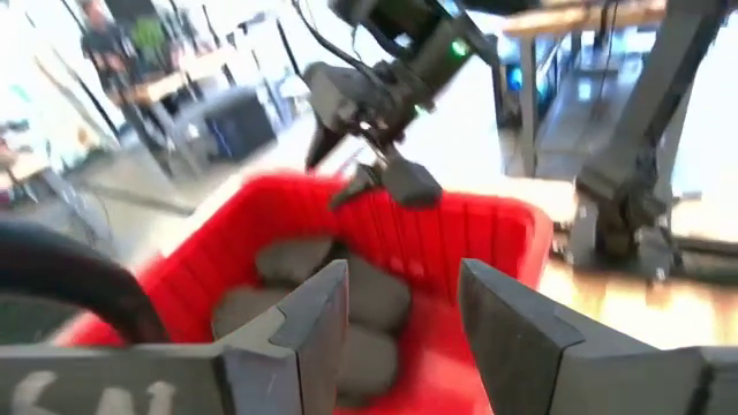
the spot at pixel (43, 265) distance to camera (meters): 0.043
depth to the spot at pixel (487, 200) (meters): 0.417
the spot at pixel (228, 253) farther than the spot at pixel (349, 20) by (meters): 0.259
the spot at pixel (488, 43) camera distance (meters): 0.314
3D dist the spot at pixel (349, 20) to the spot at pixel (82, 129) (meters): 5.058
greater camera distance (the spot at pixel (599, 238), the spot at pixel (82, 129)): spot at pixel (82, 129)
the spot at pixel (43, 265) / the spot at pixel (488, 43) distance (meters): 0.338
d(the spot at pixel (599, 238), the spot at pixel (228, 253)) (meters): 0.540
